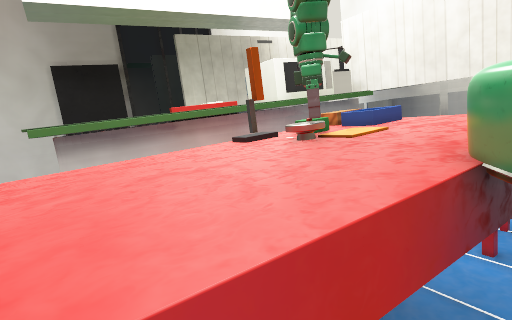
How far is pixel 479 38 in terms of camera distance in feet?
6.929

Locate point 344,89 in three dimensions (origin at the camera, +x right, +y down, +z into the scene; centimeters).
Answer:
(82.9, -66.0, 282.0)

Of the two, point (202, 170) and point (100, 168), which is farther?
point (100, 168)

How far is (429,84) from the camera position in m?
3.229

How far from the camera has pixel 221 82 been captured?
9.931 ft

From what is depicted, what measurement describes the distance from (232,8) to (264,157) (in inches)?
83.51

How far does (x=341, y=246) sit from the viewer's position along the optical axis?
0.233 metres

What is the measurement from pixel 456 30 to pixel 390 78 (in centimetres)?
60.5

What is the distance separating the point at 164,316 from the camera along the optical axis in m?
0.160

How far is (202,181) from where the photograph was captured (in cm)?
46.2

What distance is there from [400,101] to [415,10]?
1153 mm

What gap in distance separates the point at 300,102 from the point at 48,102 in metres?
2.220

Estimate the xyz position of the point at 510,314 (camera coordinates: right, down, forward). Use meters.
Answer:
(0.929, 0.564, 1.100)

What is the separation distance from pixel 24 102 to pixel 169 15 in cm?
150.7

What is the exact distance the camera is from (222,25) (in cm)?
259.7

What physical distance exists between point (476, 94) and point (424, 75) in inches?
96.80

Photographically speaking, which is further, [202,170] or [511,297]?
[511,297]

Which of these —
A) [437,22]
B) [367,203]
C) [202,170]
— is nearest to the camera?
[367,203]

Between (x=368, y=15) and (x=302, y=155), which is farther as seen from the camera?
(x=368, y=15)

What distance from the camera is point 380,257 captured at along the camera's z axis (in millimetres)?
261

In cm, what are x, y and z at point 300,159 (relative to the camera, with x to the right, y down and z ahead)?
(8.0, -0.1, 54.1)

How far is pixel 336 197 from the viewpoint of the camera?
0.999ft

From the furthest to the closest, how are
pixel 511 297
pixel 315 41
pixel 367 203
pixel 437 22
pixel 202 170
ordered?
pixel 437 22
pixel 511 297
pixel 315 41
pixel 202 170
pixel 367 203
